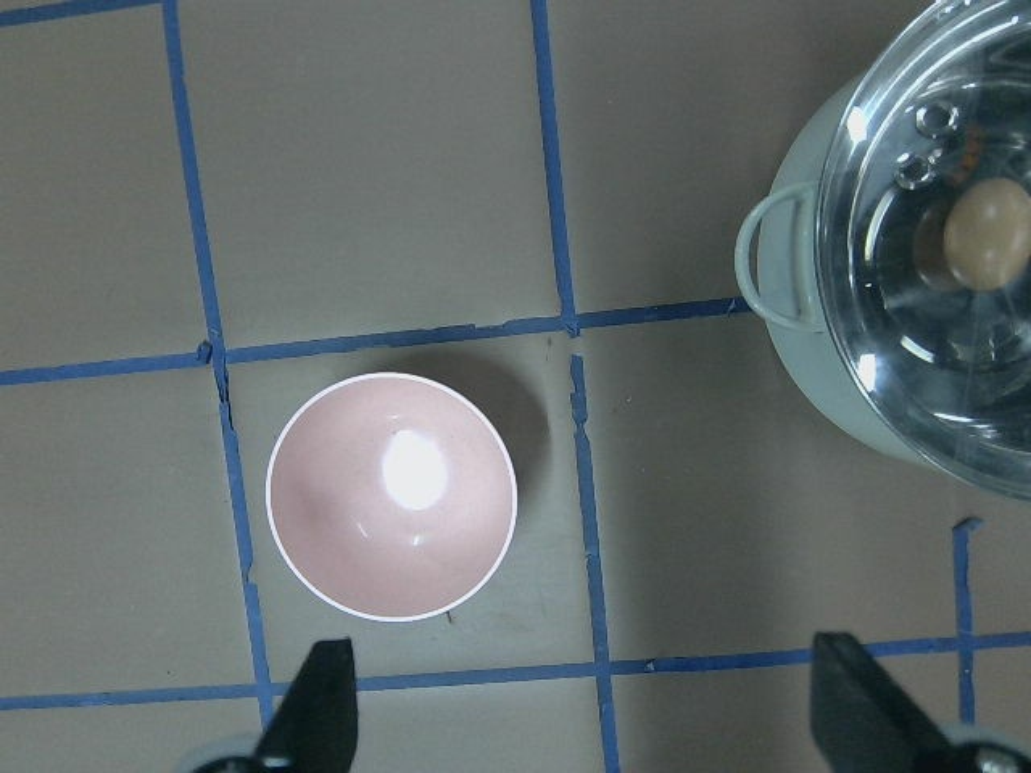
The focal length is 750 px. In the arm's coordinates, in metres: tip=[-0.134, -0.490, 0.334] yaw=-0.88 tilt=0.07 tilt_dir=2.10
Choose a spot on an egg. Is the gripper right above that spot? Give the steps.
Egg: at (986, 240)
Where the gripper would land: (575, 427)
Offset right in the image ≈ 0.217 m
Offset up in the image ≈ 0.110 m
Image right, in the arm's axes = (cos(yaw), sin(yaw)) = (cos(-0.88), sin(-0.88)) = (0.637, -0.771)
Image up, in the arm's axes = (-sin(yaw), cos(yaw)) = (0.771, 0.637)
Move = offset right × image right + offset up × image up = 0.217 × (0.637, -0.771) + 0.110 × (0.771, 0.637) = (0.223, -0.097) m
Goal = tip + move = (-0.134, -0.490) + (0.223, -0.097) = (0.089, -0.587) m
Length of the move = √(0.223² + (-0.097)²) = 0.243 m
Lined up (within 0.02 m)? 0.243 ≥ 0.02, so no
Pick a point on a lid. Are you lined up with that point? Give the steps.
Lid: at (925, 202)
Where the gripper would land: (575, 427)
Offset right in the image ≈ 0.195 m
Offset up in the image ≈ 0.134 m
Image right, in the arm's axes = (cos(yaw), sin(yaw)) = (cos(-0.88), sin(-0.88)) = (0.637, -0.771)
Image up, in the arm's axes = (-sin(yaw), cos(yaw)) = (0.771, 0.637)
Move = offset right × image right + offset up × image up = 0.195 × (0.637, -0.771) + 0.134 × (0.771, 0.637) = (0.228, -0.065) m
Goal = tip + move = (-0.134, -0.490) + (0.228, -0.065) = (0.094, -0.555) m
Length of the move = √(0.228² + (-0.065)²) = 0.237 m
Lined up (within 0.02 m)? 0.237 ≥ 0.02, so no
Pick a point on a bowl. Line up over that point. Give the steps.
Bowl: at (392, 479)
Where the gripper would land: (575, 427)
Offset right in the image ≈ -0.123 m
Offset up in the image ≈ -0.034 m
Image right, in the arm's axes = (cos(yaw), sin(yaw)) = (cos(-0.88), sin(-0.88)) = (0.637, -0.771)
Image up, in the arm's axes = (-sin(yaw), cos(yaw)) = (0.771, 0.637)
Move = offset right × image right + offset up × image up = -0.123 × (0.637, -0.771) + (-0.034) × (0.771, 0.637) = (-0.105, 0.073) m
Goal = tip + move = (-0.134, -0.490) + (-0.105, 0.073) = (-0.239, -0.417) m
Length of the move = √((-0.105)² + 0.073²) = 0.128 m
Lined up before moving (within 0.02 m)? 0.128 ≥ 0.02, so no
